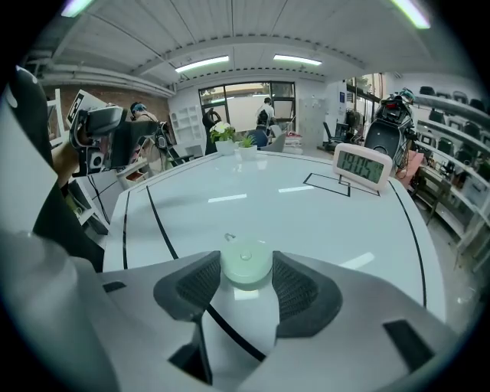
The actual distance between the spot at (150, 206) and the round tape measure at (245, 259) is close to 0.26 m.
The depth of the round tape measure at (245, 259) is 0.10 m.
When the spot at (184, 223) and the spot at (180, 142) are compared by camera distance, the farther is the spot at (180, 142).
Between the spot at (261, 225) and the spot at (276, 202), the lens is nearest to the spot at (261, 225).
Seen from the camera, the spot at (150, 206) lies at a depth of 0.23 m.
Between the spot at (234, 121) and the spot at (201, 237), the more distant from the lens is the spot at (234, 121).
